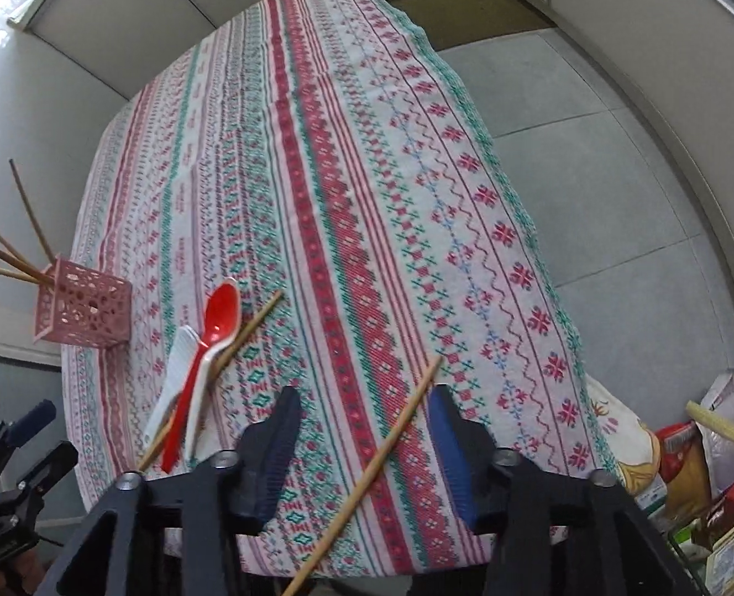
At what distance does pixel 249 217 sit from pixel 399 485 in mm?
236

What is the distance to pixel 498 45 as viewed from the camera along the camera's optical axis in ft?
1.984

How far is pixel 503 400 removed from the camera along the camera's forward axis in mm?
180

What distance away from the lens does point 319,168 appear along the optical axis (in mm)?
258

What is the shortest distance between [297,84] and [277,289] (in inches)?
8.93

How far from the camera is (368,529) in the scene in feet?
0.612

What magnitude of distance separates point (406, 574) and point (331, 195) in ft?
0.911

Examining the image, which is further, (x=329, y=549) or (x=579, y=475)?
(x=329, y=549)

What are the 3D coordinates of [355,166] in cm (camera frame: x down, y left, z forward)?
(-10.0, 0.9, 24.7)

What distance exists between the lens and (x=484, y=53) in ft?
2.006

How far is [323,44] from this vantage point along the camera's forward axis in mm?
309

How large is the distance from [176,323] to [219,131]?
0.221 m

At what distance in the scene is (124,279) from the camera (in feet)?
1.074

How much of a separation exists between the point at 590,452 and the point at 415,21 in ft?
3.367

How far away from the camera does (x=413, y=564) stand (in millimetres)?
171

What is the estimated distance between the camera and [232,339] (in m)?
0.244

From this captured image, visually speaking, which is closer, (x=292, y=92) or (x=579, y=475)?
(x=579, y=475)

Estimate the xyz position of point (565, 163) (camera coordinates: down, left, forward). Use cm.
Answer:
(-24.2, -35.3, 50.1)

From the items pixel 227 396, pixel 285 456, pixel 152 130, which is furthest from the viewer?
pixel 152 130

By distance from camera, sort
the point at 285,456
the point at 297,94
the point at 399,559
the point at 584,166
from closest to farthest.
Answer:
the point at 285,456 < the point at 399,559 < the point at 297,94 < the point at 584,166

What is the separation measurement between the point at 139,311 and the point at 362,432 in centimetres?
26.8

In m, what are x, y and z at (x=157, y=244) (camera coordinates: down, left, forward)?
(-0.059, 0.225, 0.315)

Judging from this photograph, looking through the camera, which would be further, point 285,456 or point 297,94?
point 297,94
